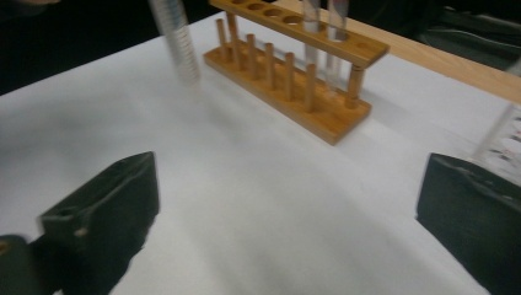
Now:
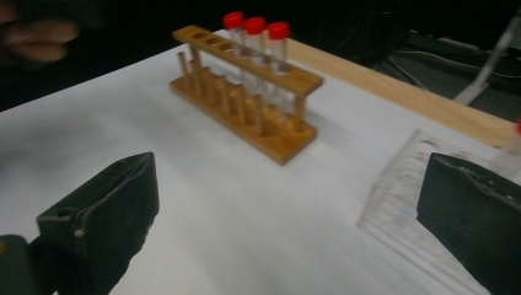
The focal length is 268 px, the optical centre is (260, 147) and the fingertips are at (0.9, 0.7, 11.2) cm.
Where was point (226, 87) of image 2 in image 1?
[270, 59]
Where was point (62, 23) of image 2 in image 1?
out of view
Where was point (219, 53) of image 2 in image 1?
[263, 19]
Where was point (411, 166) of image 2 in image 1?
[507, 146]
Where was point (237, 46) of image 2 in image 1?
[285, 11]
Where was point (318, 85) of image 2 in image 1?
[383, 53]
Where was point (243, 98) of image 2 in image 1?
[291, 70]
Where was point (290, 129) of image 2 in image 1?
[341, 105]
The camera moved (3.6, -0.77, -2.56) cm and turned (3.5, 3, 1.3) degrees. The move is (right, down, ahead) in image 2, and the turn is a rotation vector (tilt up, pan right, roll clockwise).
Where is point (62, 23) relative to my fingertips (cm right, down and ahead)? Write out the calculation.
Match in image 1: out of view, so can't triangulate
Depth ≈ 19.4 cm
Right of the camera ≈ -14.5 cm
Down from the camera ≈ -9.0 cm
From the fingertips = (right, down, depth) − fingertips = (-14.5, -9.0, 19.4) − (0.9, 0.7, 11.2) = (-15.4, -9.7, 8.2) cm
Between the fingers? no
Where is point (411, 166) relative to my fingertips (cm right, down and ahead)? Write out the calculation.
Match in image 1: (507, 146)
Lens distortion: small
With the camera's turn undone = (507, 146) rotated by (-3.5, -3, -1.3) degrees = (483, 157)
Disparity in x = 483 − 411 = 72 px
Pixels from centre = 483 − 260 = 223 px
Depth = (focal length × move right − pixels from centre × move ahead) / disparity = (268 × 3.6 − 223 × (-2.56)) / 72 = (964.8 − (-570.88)) / 72 = 1535.68 / 72 = 21.3 cm
Right of the camera = (x − centre x) × depth / focal length = (411 − 260) × 21.3 / 268 = 12.0 cm
Down from the camera = (y − centre y) × depth / focal length = (166 − 147) × 21.3 / 268 = 1.5 cm
From the fingertips = (right, down, depth) − fingertips = (12.0, 1.5, 21.3) − (0.9, 0.7, 11.2) = (11.1, 0.8, 10.1) cm
Between the fingers? no
